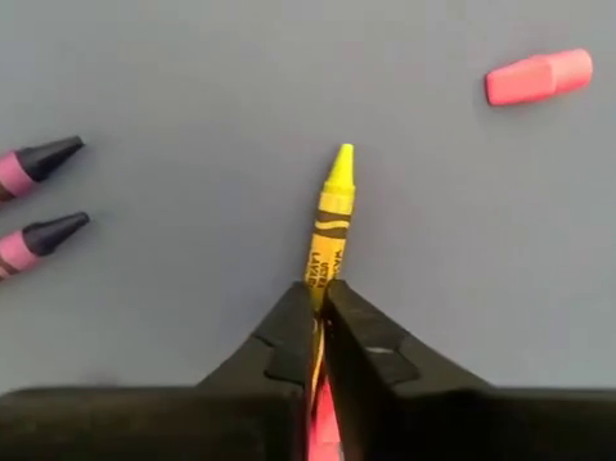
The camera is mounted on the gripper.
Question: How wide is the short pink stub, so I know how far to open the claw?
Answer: 12 millimeters

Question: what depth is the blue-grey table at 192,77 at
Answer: 99 millimeters

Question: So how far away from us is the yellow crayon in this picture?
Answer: 107 millimeters

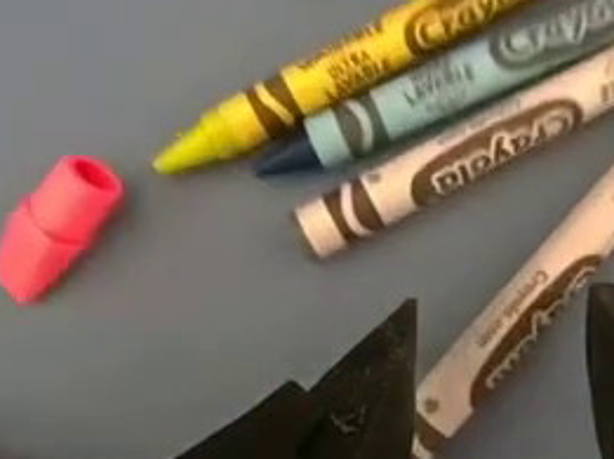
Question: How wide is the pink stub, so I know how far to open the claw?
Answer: 13 millimeters

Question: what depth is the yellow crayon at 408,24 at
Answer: 118 millimeters

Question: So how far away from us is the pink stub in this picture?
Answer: 113 millimeters

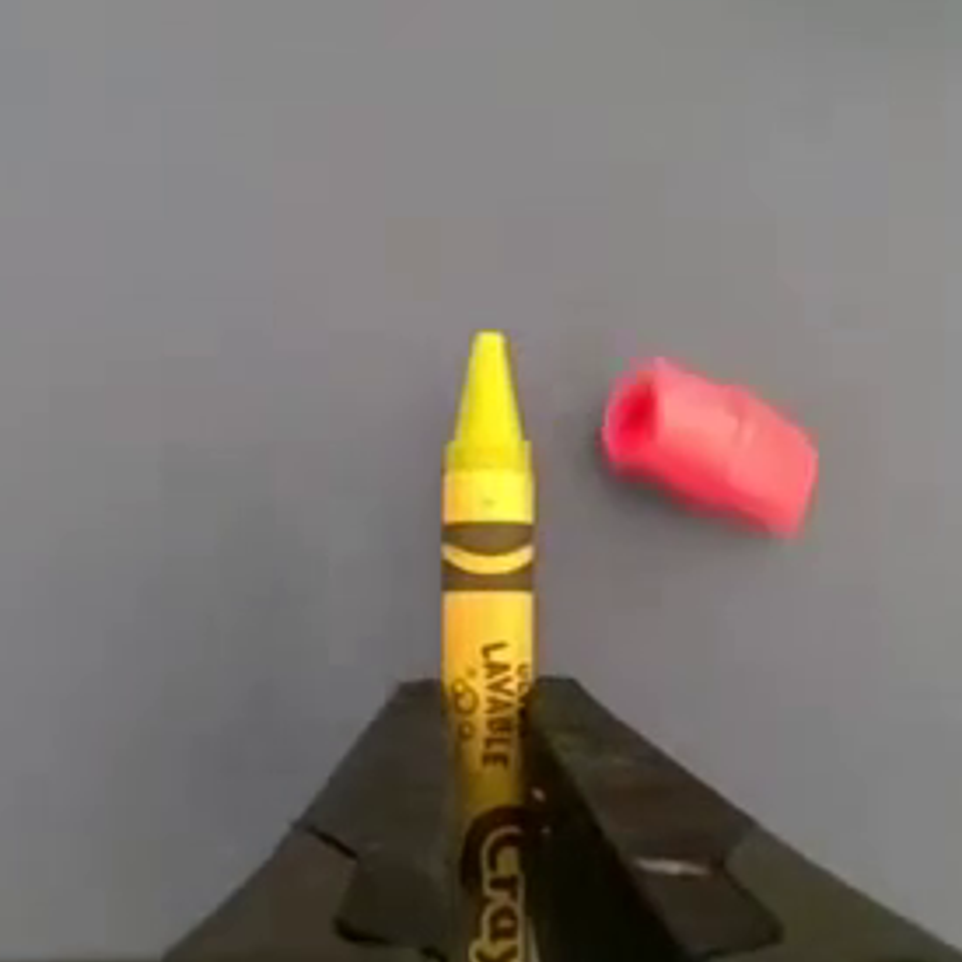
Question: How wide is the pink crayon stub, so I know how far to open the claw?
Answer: 14 millimeters

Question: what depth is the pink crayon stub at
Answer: 116 millimeters

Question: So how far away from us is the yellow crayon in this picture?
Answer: 103 millimeters

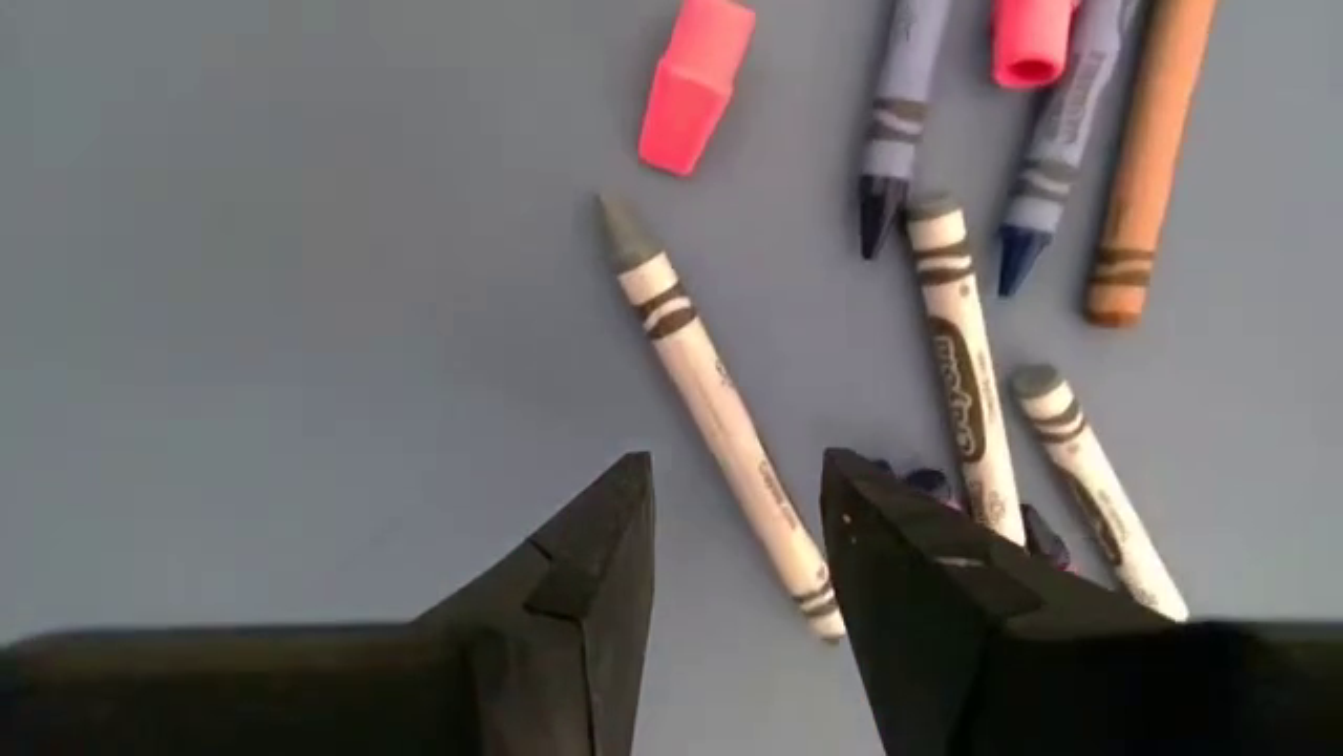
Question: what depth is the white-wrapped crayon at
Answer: 109 millimeters

